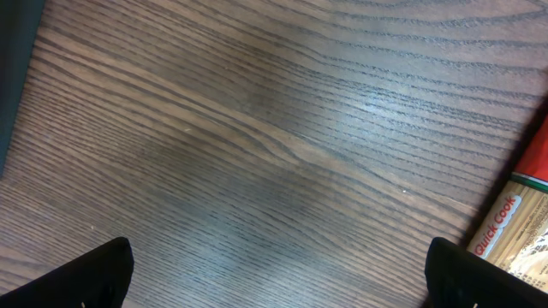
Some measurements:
Distance from camera: which is greater, the point at (479, 284) or the point at (415, 246)?
Answer: the point at (415, 246)
If I'm looking through this camera, how far away is the point at (525, 105)? In cm, please.
Answer: 17 cm
Estimate how far from the lens the point at (401, 127) is. In cm, please.
Answer: 17 cm
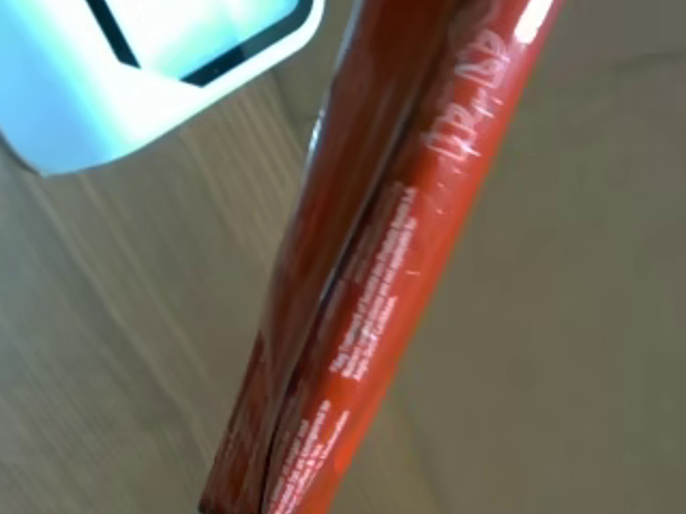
Distance from camera: which is greater, the point at (614, 228) or the point at (356, 253)?
Answer: the point at (614, 228)
If I'm looking through this camera, how far away is the point at (597, 71)? In cm, please.
Answer: 30 cm
Estimate how far from the lens the point at (78, 91) is. In cm, please.
Answer: 23 cm
